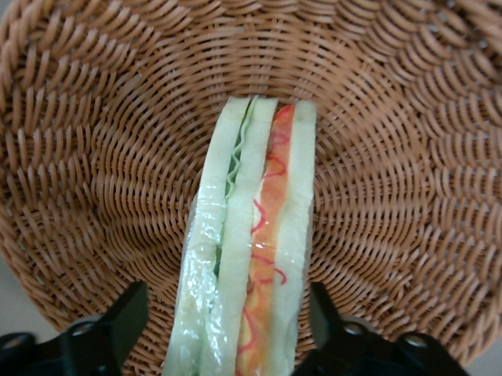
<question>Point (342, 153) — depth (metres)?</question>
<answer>0.181 metres</answer>
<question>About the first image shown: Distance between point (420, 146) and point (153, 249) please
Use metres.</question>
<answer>0.184 metres</answer>
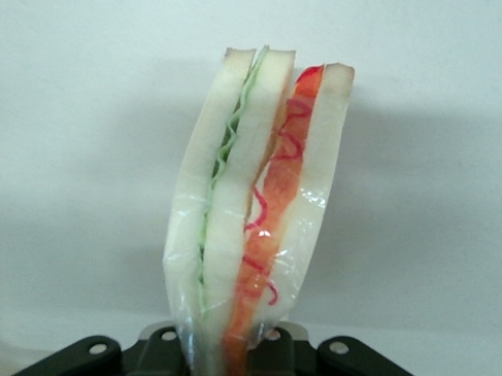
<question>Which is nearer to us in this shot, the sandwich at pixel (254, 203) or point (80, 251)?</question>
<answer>the sandwich at pixel (254, 203)</answer>
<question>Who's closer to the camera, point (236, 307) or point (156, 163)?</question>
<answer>point (236, 307)</answer>
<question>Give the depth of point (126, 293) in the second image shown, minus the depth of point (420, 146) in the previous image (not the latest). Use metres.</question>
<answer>0.059 metres</answer>
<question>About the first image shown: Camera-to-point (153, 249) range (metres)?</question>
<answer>0.214 metres</answer>
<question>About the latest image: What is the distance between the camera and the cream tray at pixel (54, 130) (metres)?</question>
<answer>0.204 metres</answer>
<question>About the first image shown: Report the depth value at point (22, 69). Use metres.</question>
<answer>0.144 metres</answer>
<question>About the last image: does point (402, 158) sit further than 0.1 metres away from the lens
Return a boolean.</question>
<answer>true</answer>
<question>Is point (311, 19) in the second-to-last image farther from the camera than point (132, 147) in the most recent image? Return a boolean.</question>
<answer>false</answer>
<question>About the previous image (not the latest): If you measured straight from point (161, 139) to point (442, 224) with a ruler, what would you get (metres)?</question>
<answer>0.177 metres</answer>
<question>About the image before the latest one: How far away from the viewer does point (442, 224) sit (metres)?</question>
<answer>0.181 metres</answer>
